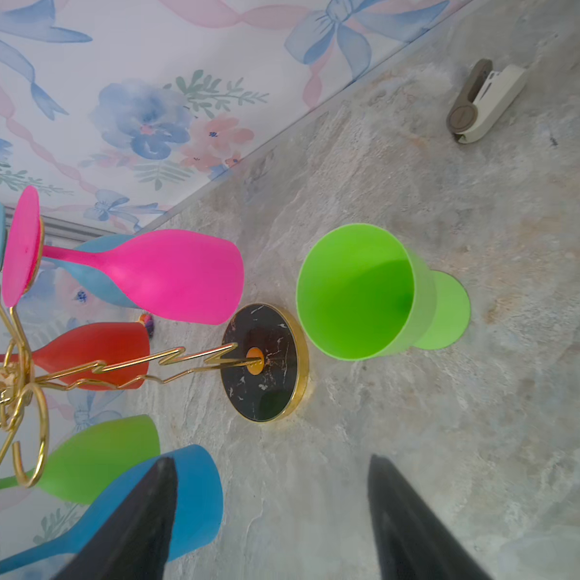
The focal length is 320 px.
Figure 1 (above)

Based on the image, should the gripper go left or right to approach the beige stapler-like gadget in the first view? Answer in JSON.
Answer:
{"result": "right"}
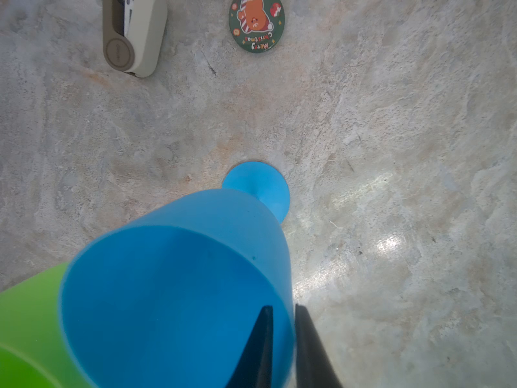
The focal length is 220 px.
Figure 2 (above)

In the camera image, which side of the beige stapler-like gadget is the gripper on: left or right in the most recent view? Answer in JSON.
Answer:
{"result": "right"}
